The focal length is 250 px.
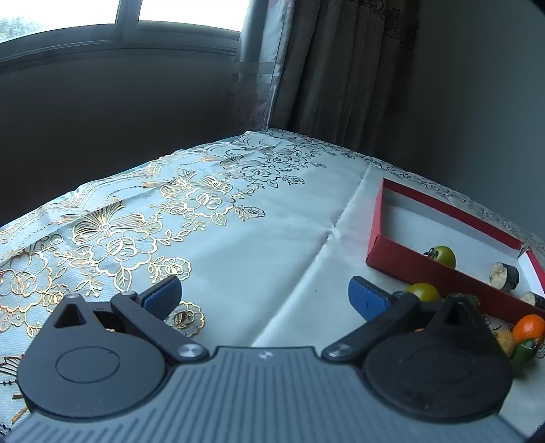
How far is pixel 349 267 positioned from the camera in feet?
0.729

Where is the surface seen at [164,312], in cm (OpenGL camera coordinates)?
(-5.0, -4.7, -11.1)

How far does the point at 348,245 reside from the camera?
25.2 cm

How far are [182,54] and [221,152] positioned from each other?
456 millimetres

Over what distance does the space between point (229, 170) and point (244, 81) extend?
1.547 feet

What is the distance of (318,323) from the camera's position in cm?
16.3

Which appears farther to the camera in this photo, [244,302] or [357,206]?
[357,206]

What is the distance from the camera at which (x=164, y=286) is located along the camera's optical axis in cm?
11.6

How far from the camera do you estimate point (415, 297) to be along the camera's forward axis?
0.086 metres

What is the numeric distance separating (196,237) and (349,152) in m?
0.483

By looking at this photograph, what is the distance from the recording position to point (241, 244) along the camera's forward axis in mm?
225

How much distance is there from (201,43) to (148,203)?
25.37 inches

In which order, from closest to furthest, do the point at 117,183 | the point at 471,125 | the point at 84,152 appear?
the point at 117,183 < the point at 84,152 < the point at 471,125

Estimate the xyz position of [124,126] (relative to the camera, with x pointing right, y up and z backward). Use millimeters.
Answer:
(-416, 264, -631)

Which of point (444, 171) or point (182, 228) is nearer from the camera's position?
point (182, 228)

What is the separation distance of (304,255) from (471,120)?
1223mm

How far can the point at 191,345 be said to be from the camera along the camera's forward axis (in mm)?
64

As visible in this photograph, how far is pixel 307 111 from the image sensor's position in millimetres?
715

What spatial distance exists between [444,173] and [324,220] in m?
1.120

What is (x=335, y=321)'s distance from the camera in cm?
16.7

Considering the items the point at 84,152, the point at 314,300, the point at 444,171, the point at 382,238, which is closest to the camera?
the point at 314,300

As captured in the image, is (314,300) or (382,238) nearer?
(314,300)

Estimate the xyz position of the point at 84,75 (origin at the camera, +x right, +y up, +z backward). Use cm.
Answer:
(-49.8, 38.7, -48.2)
